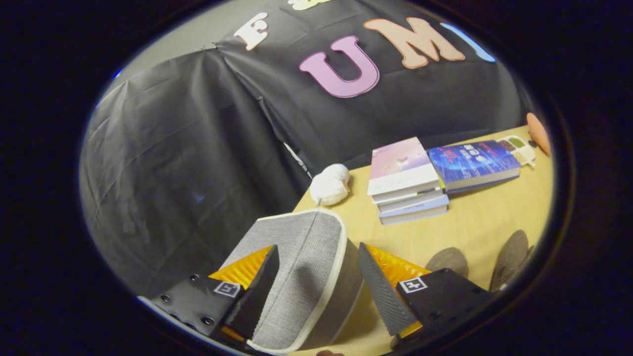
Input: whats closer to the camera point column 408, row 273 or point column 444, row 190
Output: Point column 408, row 273.
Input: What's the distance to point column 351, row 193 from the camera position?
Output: 21.8 inches.
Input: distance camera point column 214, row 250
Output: 19.6 inches.
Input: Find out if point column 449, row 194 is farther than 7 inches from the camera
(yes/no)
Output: Yes.
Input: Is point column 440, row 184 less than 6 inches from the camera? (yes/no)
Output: No.
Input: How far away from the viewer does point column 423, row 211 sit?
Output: 11.7 inches.
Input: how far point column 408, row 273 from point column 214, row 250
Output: 27.0 inches.
